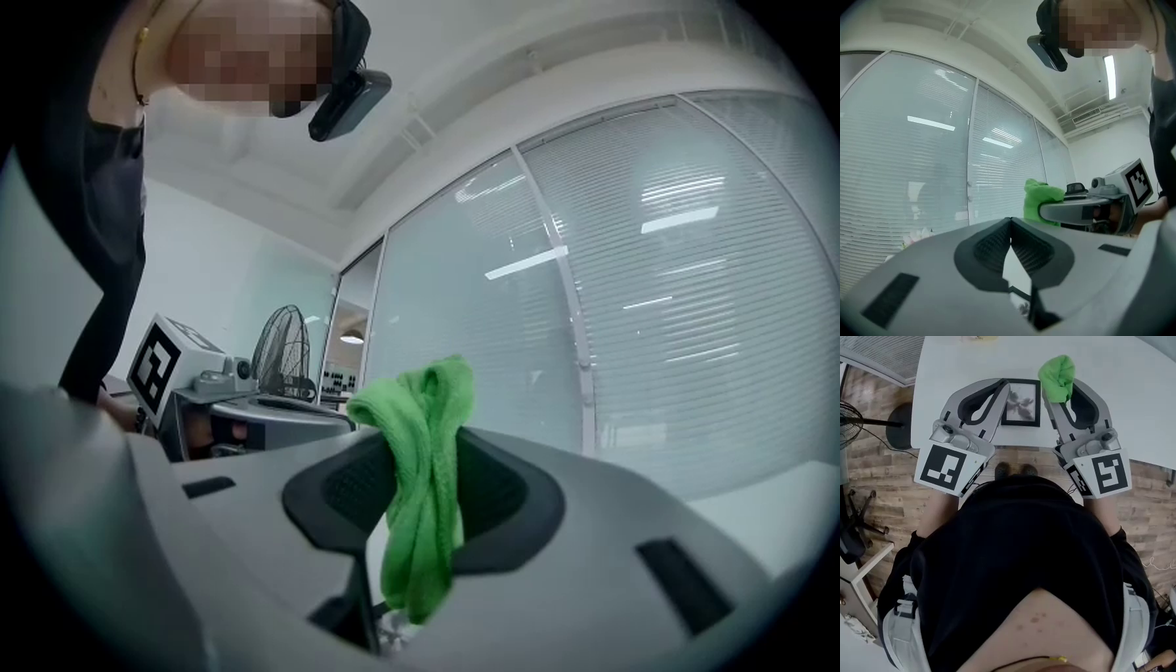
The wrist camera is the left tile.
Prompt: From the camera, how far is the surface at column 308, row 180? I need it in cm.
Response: 178.2

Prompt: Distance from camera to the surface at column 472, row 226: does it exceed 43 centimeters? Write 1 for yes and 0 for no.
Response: 1

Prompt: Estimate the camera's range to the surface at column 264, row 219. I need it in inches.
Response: 56.3

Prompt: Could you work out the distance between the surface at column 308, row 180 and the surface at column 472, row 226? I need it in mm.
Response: 2307

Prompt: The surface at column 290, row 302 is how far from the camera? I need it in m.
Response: 1.548

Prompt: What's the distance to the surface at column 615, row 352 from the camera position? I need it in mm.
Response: 398

